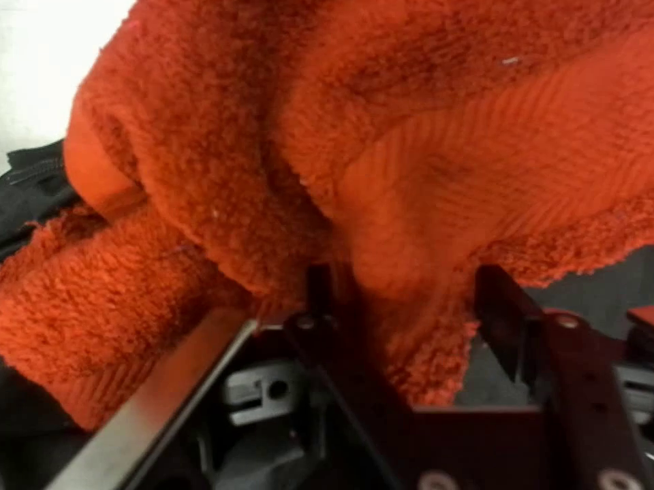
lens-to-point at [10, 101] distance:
1.190 m
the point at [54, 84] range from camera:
1.169 m
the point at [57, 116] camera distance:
1.199 m
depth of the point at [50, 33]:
1.121 m
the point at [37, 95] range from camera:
1.181 m
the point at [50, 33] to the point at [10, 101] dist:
0.202 m
